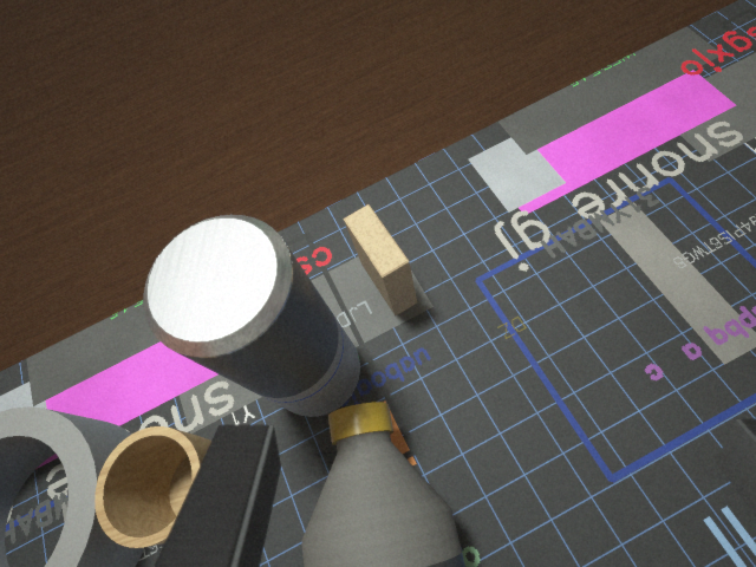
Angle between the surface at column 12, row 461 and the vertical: 0°
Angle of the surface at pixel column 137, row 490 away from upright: 2°
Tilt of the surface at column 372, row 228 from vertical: 90°
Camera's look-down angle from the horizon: 64°
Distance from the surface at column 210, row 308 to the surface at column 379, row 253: 10.5 cm
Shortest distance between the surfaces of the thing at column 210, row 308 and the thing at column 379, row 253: 3.0 cm
